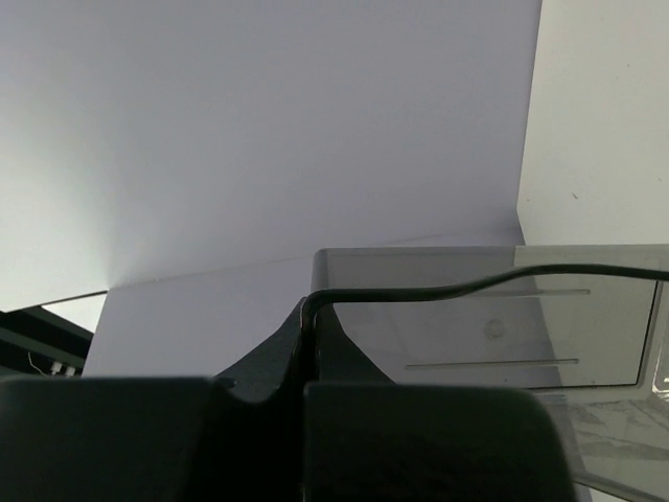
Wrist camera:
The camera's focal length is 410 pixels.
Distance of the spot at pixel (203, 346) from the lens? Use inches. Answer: 28.6 in
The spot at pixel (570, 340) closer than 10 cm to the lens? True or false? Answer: False
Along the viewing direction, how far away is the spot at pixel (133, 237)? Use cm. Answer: 70.6 cm
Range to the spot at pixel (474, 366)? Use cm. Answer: 17.1 cm
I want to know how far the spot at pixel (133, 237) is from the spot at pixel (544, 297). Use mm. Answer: 692 mm
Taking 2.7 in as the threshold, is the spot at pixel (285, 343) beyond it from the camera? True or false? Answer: True
